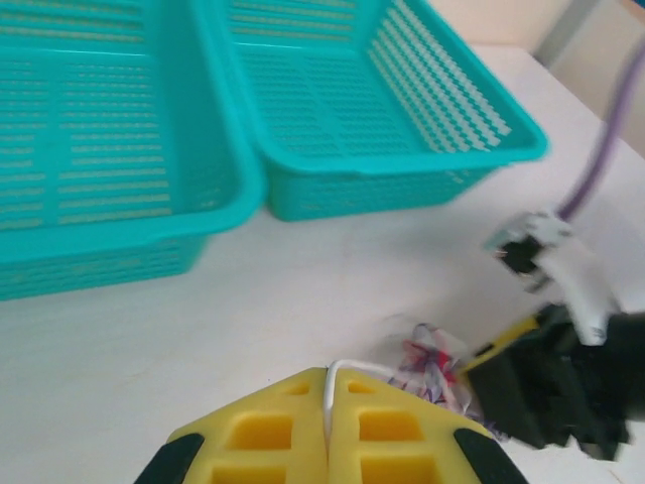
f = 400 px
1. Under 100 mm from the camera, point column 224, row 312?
No
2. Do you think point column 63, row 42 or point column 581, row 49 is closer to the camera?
point column 63, row 42
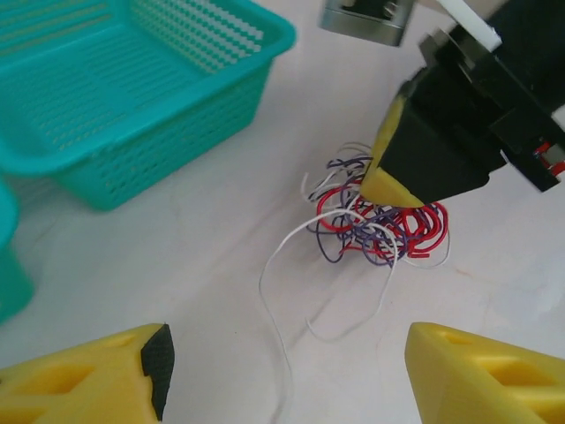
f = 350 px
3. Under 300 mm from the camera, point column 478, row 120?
Yes
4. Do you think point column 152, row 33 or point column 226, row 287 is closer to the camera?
point column 226, row 287
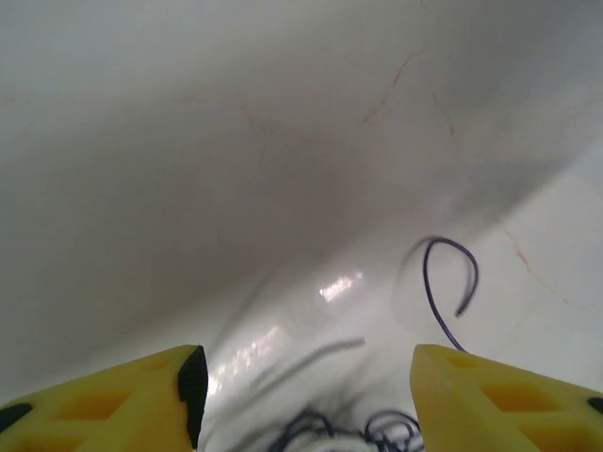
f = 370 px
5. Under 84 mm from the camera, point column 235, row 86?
No
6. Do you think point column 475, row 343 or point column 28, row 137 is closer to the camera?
point column 28, row 137
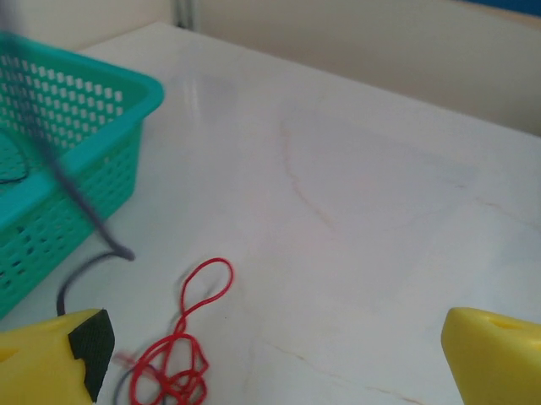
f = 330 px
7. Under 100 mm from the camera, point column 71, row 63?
No
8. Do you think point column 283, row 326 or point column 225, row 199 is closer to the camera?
point column 283, row 326
